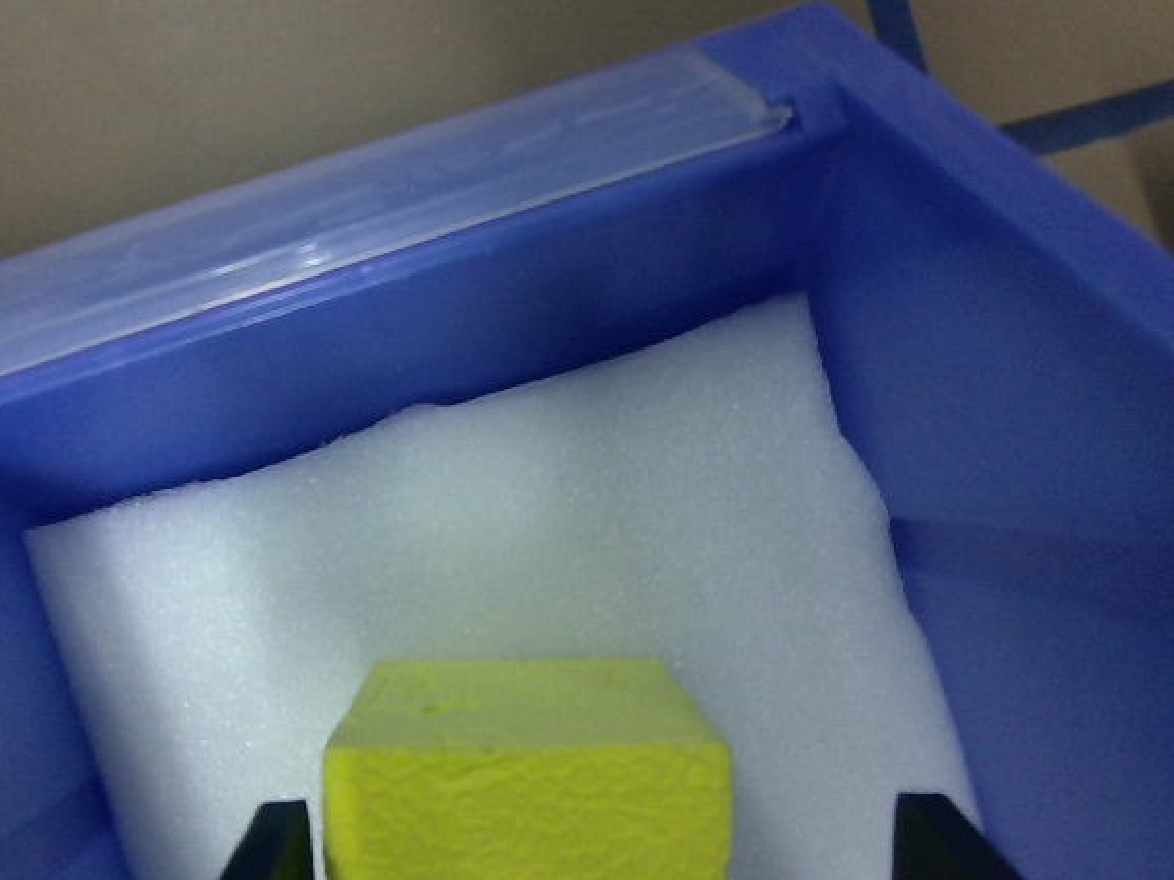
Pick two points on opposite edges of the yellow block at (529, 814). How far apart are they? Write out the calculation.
True span ≈ 5.7 cm
Edges: (323, 814), (730, 814)
Span in the image = 730 - 323 = 407 px
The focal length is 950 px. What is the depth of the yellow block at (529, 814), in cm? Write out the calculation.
Distance from the camera = focal length * true span / span in the image = 950 * 5.7 / 407 = 13.3 cm
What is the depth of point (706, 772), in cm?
13.4
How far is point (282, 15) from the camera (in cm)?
20.9
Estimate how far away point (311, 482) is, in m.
0.20
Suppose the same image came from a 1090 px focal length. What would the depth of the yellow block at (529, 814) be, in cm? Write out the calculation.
Distance from the camera = focal length * true span / span in the image = 1090 * 5.7 / 407 = 15.3 cm
